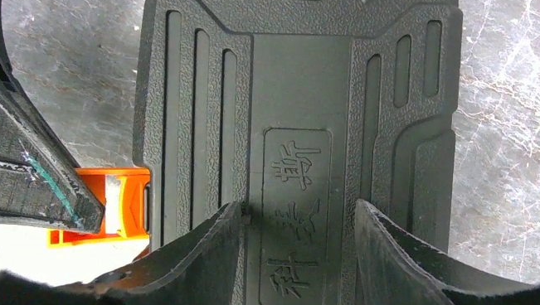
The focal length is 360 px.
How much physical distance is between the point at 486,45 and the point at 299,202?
0.15 metres

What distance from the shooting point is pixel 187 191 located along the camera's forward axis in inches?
6.17

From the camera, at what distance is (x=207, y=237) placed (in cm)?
10.3

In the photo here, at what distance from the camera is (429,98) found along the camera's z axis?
5.65 inches

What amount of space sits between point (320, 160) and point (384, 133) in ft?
0.10

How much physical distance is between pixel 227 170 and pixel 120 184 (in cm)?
6.0

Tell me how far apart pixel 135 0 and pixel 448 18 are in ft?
0.58

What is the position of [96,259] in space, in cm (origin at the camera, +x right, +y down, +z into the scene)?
(-10.8, 6.7, 22.9)

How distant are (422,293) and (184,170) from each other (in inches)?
4.55

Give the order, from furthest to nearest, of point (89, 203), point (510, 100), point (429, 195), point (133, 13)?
point (133, 13) → point (510, 100) → point (89, 203) → point (429, 195)

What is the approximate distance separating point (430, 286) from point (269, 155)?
0.326ft

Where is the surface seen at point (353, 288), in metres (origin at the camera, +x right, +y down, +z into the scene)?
(0.036, 0.058, 0.147)

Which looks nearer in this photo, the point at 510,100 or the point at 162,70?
the point at 162,70

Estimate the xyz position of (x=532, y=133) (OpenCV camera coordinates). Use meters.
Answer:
(0.158, -0.012, 0.201)

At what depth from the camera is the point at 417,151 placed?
14.4 cm

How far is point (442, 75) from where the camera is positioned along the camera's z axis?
0.14 metres

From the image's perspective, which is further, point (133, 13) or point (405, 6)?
point (133, 13)

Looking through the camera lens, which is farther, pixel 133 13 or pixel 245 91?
pixel 133 13

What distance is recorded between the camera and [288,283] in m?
0.15

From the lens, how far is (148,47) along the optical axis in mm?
162

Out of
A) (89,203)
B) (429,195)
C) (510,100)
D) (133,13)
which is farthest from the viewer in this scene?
(133,13)

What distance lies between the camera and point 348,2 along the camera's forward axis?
15.0cm

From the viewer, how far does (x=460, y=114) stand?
0.676 feet
